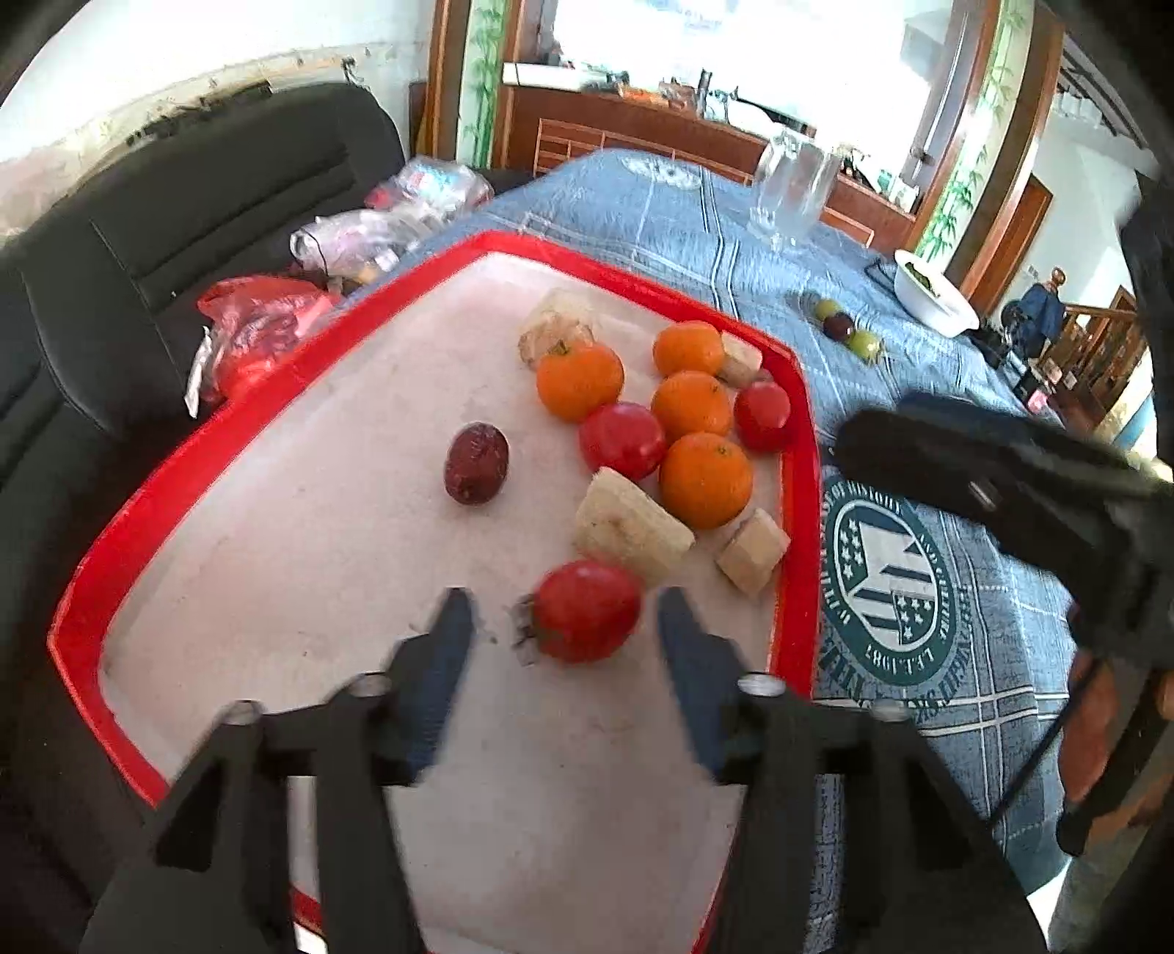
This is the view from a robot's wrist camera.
<question>Estimate the camera-relative 3D coordinates of the dark red date. Units: centimeters. Axes: x right, y down, z forward.</question>
<answer>-2.9, -0.6, 14.3</answer>
